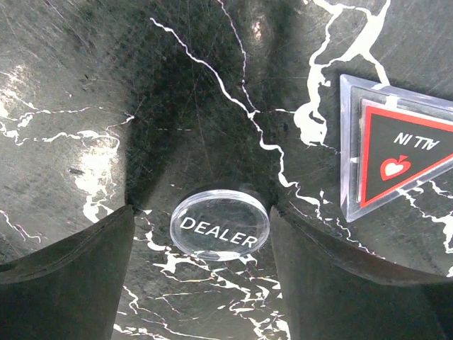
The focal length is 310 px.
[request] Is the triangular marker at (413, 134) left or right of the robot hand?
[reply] Right
